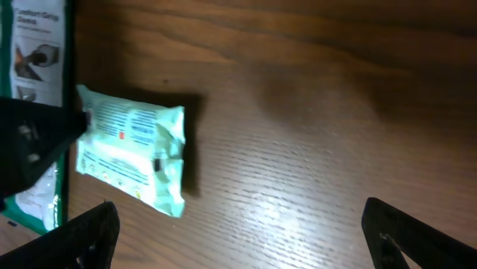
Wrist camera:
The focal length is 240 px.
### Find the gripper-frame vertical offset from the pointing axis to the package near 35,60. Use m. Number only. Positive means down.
-0.040

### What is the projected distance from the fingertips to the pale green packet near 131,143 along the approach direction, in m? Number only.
0.095

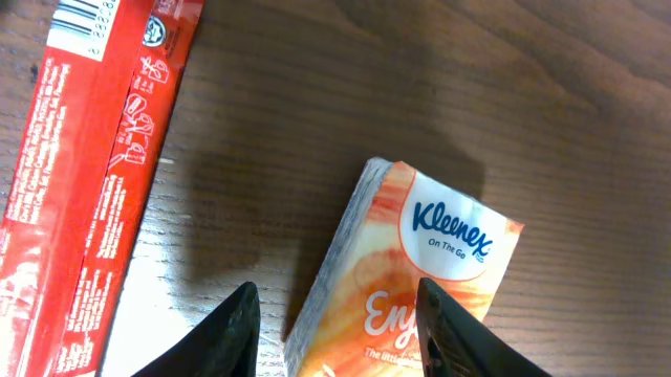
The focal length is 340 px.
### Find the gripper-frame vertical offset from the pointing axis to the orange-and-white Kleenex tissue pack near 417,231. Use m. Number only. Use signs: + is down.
-0.021

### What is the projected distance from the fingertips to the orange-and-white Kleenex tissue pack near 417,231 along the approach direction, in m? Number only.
0.009

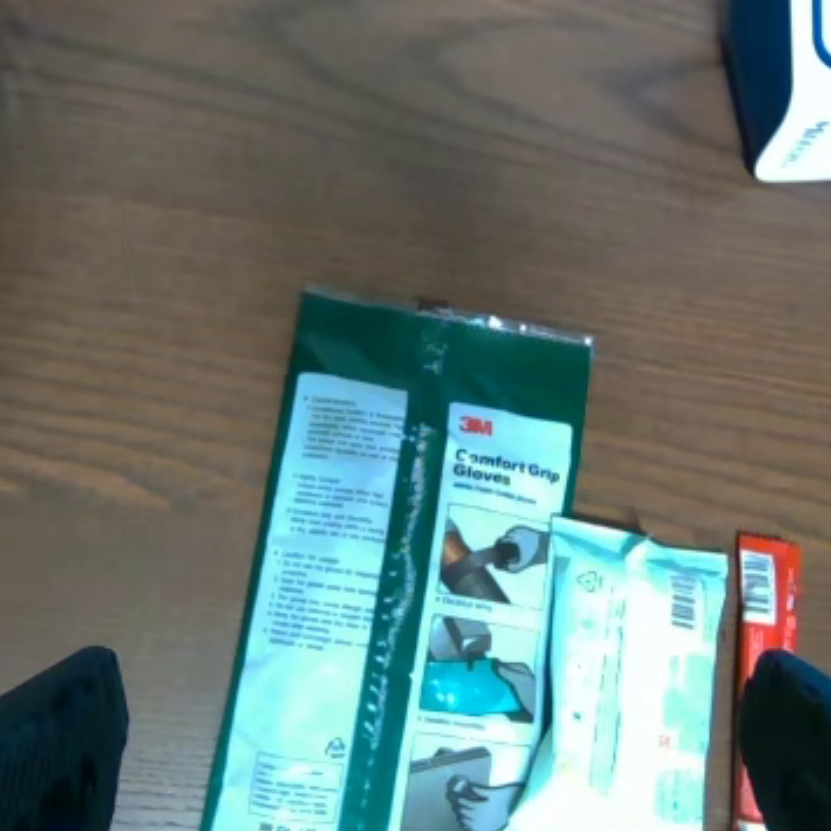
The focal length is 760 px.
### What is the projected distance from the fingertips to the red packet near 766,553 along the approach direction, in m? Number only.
0.222

